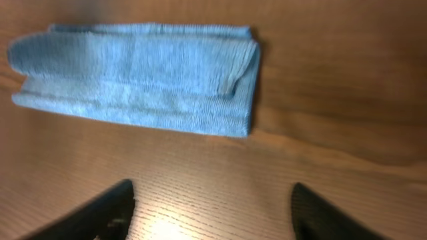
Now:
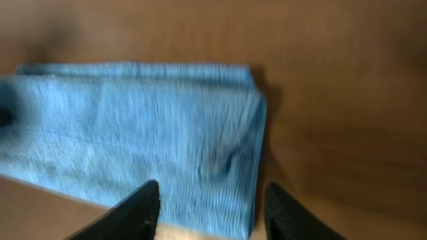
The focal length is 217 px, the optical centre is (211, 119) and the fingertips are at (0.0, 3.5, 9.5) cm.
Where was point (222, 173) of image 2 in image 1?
[230, 94]
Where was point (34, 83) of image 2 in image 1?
[73, 38]
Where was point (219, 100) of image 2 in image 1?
[230, 46]
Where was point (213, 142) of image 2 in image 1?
[226, 72]
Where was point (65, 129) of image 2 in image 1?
[105, 74]
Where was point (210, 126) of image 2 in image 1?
[225, 62]
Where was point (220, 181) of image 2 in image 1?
[229, 100]
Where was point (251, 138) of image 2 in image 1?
[248, 74]
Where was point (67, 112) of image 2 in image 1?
[105, 61]
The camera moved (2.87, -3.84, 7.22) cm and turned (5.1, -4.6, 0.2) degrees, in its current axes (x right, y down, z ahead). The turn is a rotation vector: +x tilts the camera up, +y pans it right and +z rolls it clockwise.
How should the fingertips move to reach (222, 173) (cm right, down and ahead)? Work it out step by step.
In image 1: (230, 94)
Lens distortion: small
Without the rotation = (230, 94) rotated by (-5.1, 4.6, -0.2) degrees = (247, 113)
Shift in y = 113 - 173 = -60 px
Pixels from centre = 113 - 119 = -6 px
Depth = (focal length * move down - pixels from centre * move ahead) / shift = (217 * (-3.84) - (-6) * 7.22) / (-60) = (-833.28 - (-43.32)) / (-60) = -789.96 / (-60) = 13.2 cm
Right of the camera = (x - centre x) * depth / focal length = (222 - 211) * 13.2 / 217 = 0.7 cm
Down from the camera = (y - centre y) * depth / focal length = (173 - 119) * 13.2 / 217 = 3.3 cm
From the fingertips = (right, down, depth) - fingertips = (0.7, 3.3, 13.2) - (0.0, 3.5, 9.5) = (0.7, -0.2, 3.7) cm
Between the fingers? no
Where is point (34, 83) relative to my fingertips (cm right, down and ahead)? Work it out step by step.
In image 1: (73, 38)
Lens distortion: small
Without the rotation = (73, 38) rotated by (-5.1, 4.6, -0.2) degrees = (99, 63)
Shift in x = 99 - 34 = 65 px
Pixels from centre = 99 - 211 = -112 px
Depth = (focal length * move right - pixels from centre * move ahead) / shift = (217 * 2.87 - (-112) * 7.22) / 65 = (622.79 - (-808.64)) / 65 = 1431.43 / 65 = 22.0 cm
Right of the camera ≈ -18.2 cm
Down from the camera ≈ -3.7 cm
From the fingertips = (right, down, depth) - fingertips = (-18.2, -3.7, 22.0) - (0.0, 3.5, 9.5) = (-18.2, -7.2, 12.5) cm
Between the fingers? no
